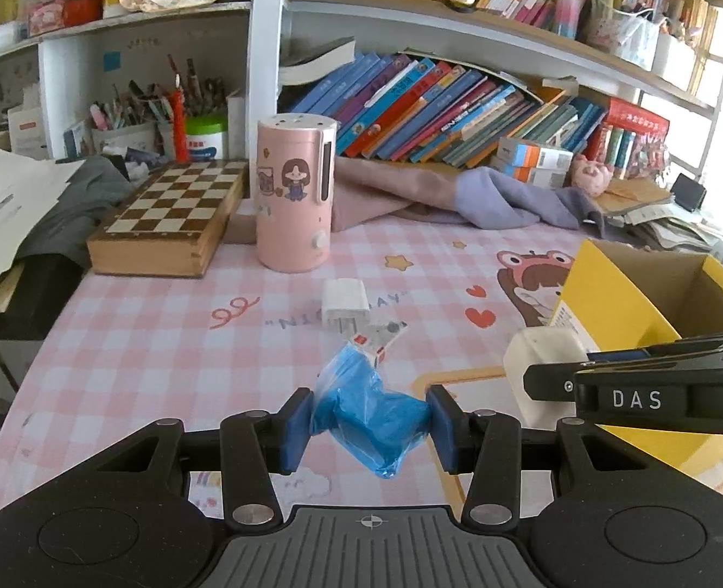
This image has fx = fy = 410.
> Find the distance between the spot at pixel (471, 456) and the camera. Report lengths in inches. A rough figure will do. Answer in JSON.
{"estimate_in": 4}
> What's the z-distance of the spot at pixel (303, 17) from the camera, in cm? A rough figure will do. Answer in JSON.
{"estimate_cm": 68}
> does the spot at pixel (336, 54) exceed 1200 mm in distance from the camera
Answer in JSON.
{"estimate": false}
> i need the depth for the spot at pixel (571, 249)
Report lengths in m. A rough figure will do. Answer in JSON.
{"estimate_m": 0.59}
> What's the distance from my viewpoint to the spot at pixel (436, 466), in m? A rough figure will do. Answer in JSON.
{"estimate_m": 0.27}
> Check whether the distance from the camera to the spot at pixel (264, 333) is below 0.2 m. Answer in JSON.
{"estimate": false}
